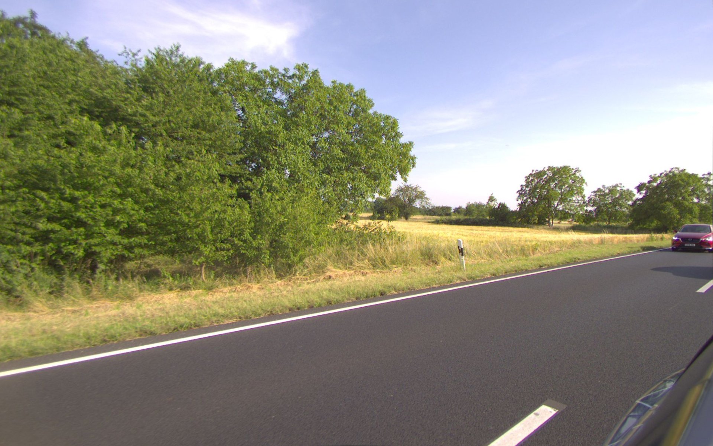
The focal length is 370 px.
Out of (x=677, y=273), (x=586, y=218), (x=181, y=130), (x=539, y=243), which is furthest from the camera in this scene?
(x=586, y=218)

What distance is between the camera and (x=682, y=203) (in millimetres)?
48062

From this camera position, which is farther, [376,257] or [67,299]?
[376,257]

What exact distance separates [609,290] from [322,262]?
8.21m

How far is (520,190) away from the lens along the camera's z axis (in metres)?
65.6

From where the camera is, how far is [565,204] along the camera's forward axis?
6358 cm

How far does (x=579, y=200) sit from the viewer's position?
198 ft

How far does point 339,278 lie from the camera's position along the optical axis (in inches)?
455

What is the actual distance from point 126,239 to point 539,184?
62141 mm

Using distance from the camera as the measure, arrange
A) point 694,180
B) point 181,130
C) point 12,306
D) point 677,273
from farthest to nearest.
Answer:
point 694,180, point 181,130, point 677,273, point 12,306

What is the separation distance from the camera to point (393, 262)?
1348 cm

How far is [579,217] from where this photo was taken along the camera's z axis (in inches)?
2413

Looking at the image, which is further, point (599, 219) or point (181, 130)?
point (599, 219)

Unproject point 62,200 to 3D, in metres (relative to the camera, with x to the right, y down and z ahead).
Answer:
(-7.70, -0.45, 9.81)

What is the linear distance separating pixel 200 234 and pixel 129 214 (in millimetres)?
1764

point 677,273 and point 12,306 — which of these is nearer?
point 12,306

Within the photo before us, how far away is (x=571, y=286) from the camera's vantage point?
8430 millimetres

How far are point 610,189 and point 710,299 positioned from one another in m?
70.0

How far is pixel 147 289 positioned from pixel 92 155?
3.42 m

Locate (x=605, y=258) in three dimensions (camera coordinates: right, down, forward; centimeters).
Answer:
(1024, 154, 1489)

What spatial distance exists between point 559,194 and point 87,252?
62.8m

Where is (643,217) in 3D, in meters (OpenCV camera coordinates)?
(41.98, -0.14, 53.08)

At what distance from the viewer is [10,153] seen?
9.33 m
